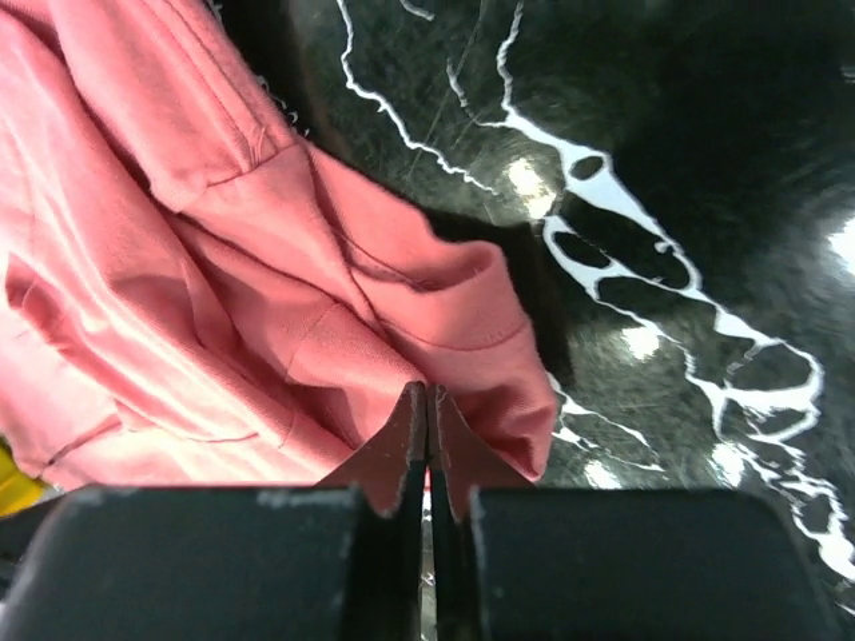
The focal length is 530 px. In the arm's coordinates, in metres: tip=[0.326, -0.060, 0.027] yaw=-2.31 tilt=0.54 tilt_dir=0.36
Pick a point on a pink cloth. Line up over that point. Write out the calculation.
Pink cloth: at (223, 307)
Going straight down, the gripper lands at: (455, 357)
Error right in the picture: about -0.064 m
Error up in the picture: about 0.016 m
Picture right, in the arm's axes = (cos(yaw), sin(yaw)) = (cos(-2.31), sin(-2.31)) = (-0.674, -0.739)
Picture up, in the arm's axes = (-sin(yaw), cos(yaw)) = (0.739, -0.674)
Move = error right * picture right + error up * picture up = -0.064 * (-0.674, -0.739) + 0.016 * (0.739, -0.674) = (0.055, 0.037) m
Goal = tip + move = (0.326, -0.060) + (0.055, 0.037) = (0.381, -0.023) m
Distance to move = sqrt(0.055^2 + 0.037^2) = 0.066 m
Lined up before moving (within 0.02 m)? 0.066 >= 0.02, so no
